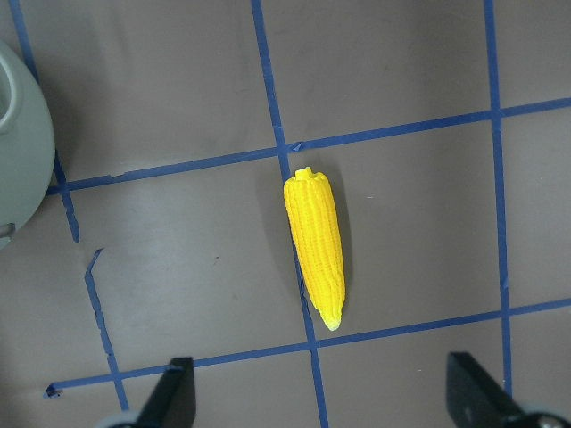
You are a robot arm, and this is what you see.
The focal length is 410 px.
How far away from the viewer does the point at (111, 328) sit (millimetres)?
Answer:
Along the camera's viewing axis, the point at (111, 328) is 498mm out.
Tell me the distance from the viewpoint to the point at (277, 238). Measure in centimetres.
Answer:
In camera coordinates, the point at (277, 238) has a depth of 47.7cm.
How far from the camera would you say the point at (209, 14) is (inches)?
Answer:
Looking through the camera, the point at (209, 14) is about 16.6in away.
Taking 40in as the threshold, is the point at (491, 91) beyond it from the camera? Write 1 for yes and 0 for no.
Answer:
0
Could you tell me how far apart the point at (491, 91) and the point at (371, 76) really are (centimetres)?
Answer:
A straight line from the point at (491, 91) to the point at (371, 76) would be 13.1cm long.
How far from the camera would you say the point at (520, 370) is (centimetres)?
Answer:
From the viewpoint of this photo, the point at (520, 370) is 52.3cm away.
